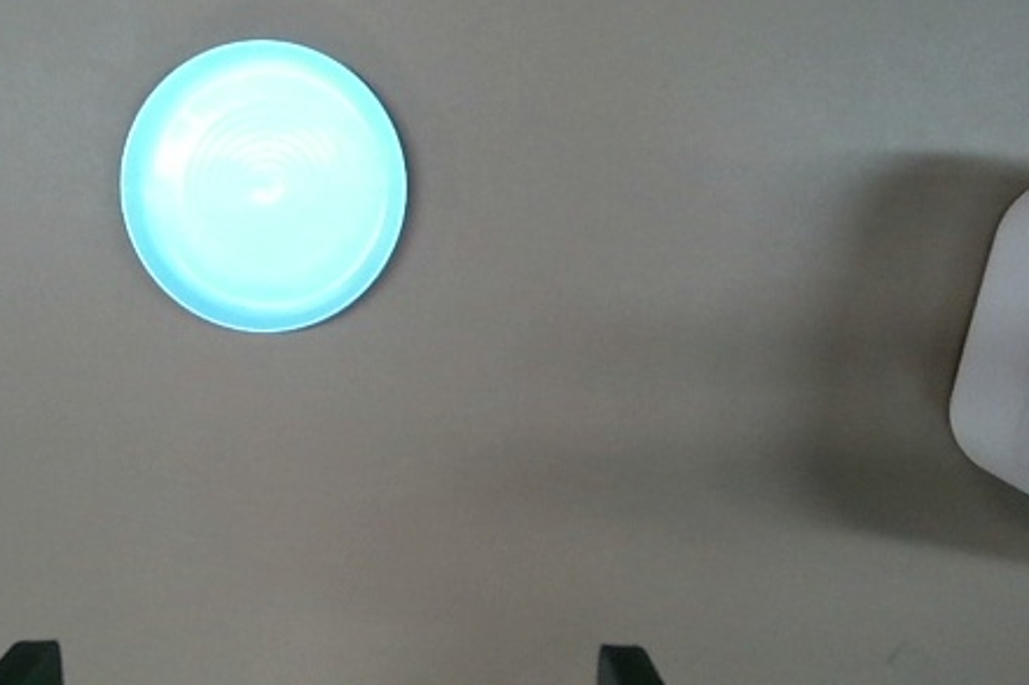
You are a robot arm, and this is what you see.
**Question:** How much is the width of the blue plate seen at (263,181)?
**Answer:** 0.184 m

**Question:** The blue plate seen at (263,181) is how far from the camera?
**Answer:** 0.591 m

